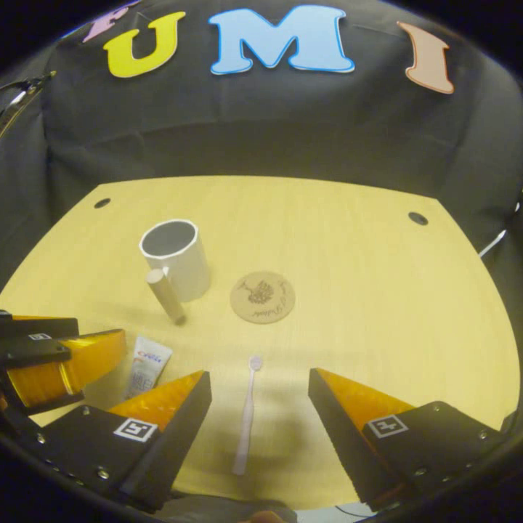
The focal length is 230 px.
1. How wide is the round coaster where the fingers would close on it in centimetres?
roughly 9.1 cm
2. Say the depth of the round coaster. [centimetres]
roughly 33.0 cm
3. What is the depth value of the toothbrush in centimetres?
roughly 25.7 cm
